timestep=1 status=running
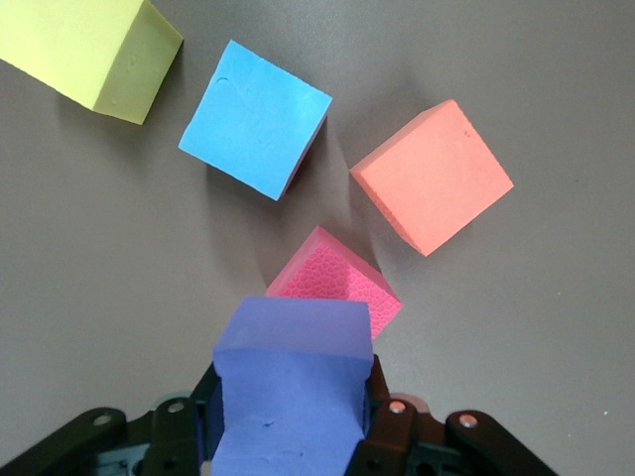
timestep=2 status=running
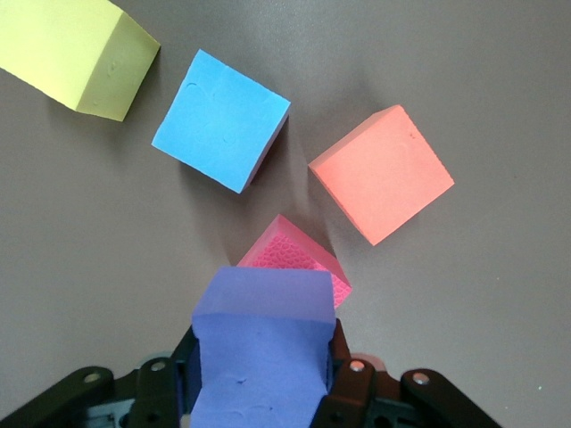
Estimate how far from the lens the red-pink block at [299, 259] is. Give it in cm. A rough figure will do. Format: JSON {"estimate_cm": 21}
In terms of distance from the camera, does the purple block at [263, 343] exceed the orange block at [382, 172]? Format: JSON {"estimate": false}
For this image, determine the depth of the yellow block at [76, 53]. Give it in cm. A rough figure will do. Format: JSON {"estimate_cm": 19}
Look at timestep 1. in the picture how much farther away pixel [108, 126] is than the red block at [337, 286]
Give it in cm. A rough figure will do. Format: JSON {"estimate_cm": 4}
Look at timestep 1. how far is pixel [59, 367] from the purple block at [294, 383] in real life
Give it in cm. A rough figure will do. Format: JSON {"estimate_cm": 24}
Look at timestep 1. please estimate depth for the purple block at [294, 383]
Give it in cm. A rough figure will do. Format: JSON {"estimate_cm": 14}
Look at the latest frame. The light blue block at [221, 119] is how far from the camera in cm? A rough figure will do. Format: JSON {"estimate_cm": 20}
